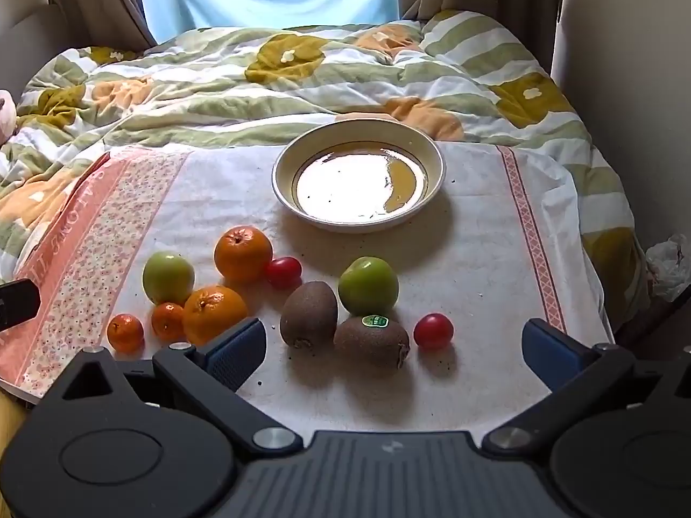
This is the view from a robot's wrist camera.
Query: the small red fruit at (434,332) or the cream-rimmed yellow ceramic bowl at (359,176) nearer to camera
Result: That would be the small red fruit.
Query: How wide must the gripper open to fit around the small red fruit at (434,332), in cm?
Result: Best guess: 3.3cm.
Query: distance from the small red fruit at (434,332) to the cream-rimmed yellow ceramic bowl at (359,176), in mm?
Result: Close to 230mm.
